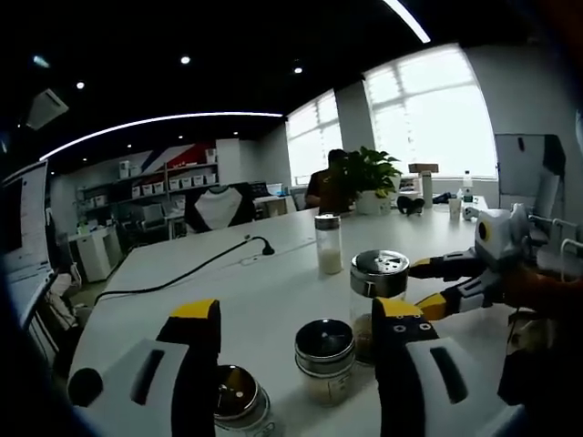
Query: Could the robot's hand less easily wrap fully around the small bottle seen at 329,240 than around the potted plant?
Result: No
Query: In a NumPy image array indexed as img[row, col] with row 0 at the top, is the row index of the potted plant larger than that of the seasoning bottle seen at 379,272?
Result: No
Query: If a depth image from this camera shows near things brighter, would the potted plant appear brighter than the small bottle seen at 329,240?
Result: No
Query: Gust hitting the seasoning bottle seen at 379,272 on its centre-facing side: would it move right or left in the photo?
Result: Right
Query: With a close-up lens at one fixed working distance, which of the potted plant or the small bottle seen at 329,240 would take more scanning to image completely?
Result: The potted plant
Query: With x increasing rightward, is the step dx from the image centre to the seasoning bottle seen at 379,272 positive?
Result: Yes
